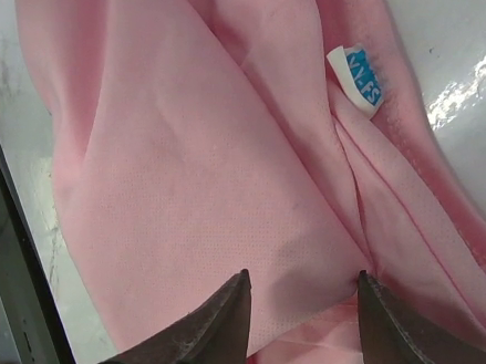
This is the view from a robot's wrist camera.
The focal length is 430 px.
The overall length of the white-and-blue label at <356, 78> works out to 2.4 cm.
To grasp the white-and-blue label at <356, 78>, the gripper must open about 1.2 cm.
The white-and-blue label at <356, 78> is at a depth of 14.2 cm.
